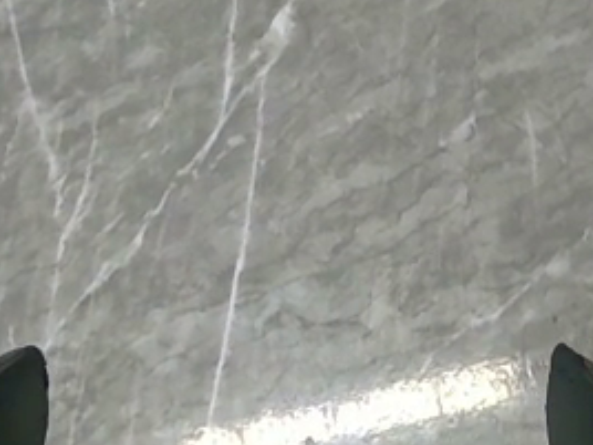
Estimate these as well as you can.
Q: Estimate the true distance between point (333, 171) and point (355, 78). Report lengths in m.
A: 0.041 m
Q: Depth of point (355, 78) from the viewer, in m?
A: 0.368 m
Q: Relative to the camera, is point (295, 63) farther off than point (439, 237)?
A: yes
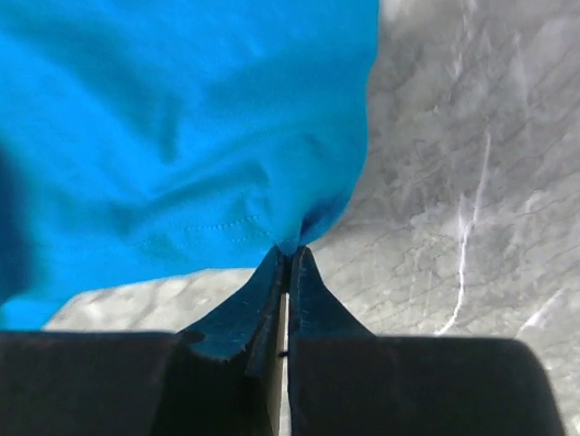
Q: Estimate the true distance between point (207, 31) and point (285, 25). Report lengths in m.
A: 0.022 m
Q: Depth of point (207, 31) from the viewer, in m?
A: 0.121 m
